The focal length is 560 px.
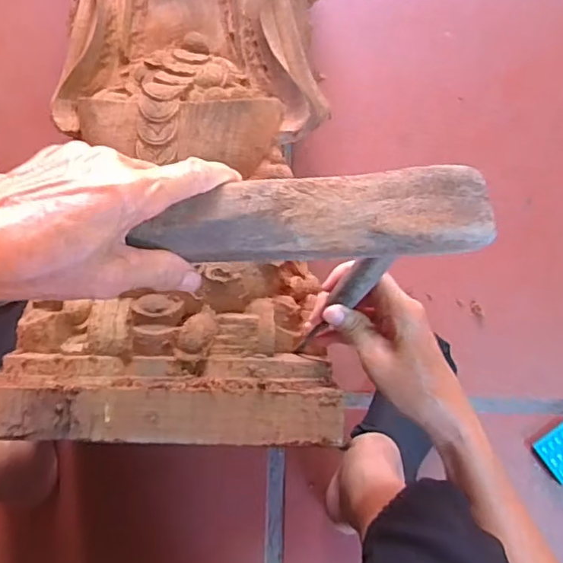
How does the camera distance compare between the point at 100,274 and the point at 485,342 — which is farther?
the point at 485,342

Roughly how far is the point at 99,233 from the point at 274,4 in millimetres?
390

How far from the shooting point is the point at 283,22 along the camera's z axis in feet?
1.798

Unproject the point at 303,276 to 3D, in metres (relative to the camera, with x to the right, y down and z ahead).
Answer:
(0.019, -0.005, 0.509)

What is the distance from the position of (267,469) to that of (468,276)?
32.2 cm

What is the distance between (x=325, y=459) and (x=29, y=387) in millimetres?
337

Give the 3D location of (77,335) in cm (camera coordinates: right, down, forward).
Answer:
(-16.9, 4.4, 46.2)

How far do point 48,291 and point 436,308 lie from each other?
1.653 feet

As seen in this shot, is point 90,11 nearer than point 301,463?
Yes

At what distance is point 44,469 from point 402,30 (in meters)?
0.675

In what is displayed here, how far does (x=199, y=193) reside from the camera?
29.6 cm

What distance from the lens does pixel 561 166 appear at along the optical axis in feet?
2.260

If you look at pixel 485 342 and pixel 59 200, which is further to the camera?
pixel 485 342

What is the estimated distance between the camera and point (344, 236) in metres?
0.326

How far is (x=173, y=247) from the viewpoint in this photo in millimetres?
301

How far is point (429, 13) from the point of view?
71.2 centimetres

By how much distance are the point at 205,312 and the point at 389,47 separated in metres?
0.455

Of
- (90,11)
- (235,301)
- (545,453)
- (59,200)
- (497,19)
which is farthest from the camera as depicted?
(497,19)

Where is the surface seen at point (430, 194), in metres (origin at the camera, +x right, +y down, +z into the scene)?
(0.088, -0.052, 0.336)

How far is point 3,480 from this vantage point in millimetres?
552

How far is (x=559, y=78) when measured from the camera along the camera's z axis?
0.709m

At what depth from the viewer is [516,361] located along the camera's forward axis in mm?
649

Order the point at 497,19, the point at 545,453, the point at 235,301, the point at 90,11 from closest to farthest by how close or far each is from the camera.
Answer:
1. the point at 235,301
2. the point at 90,11
3. the point at 545,453
4. the point at 497,19
